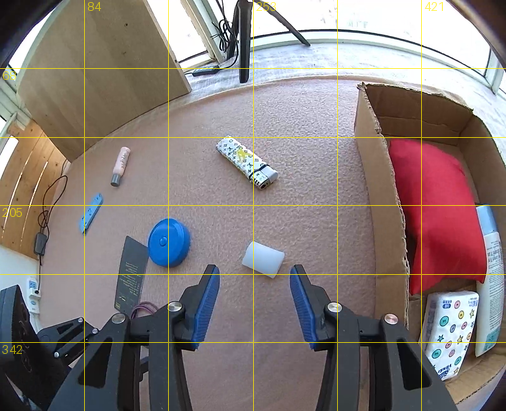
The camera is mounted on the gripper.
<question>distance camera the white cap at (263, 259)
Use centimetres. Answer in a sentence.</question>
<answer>The depth at the white cap at (263, 259) is 15.5 centimetres.</answer>
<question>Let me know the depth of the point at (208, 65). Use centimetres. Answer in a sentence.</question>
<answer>The camera is separated from the point at (208, 65) by 32.7 centimetres.</answer>
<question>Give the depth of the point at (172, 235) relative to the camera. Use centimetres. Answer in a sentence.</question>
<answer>The range from the camera to the point at (172, 235) is 17.7 centimetres.</answer>
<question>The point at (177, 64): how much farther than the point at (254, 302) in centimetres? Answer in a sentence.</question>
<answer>The additional distance from the camera to the point at (177, 64), beyond the point at (254, 302), is 9.8 centimetres.</answer>
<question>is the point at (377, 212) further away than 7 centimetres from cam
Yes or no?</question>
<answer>Yes</answer>
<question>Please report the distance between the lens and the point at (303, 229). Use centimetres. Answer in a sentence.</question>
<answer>In this image, the depth of the point at (303, 229) is roughly 15.8 centimetres.</answer>
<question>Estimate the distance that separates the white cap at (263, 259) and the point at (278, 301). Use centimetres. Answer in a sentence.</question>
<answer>The distance from the white cap at (263, 259) to the point at (278, 301) is 3.6 centimetres.</answer>
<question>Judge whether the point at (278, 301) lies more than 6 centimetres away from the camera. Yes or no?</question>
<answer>Yes</answer>
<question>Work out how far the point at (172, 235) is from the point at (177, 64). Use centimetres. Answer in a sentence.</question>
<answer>Measured in 3D, the distance from the point at (172, 235) to the point at (177, 64) is 30.8 centimetres.</answer>
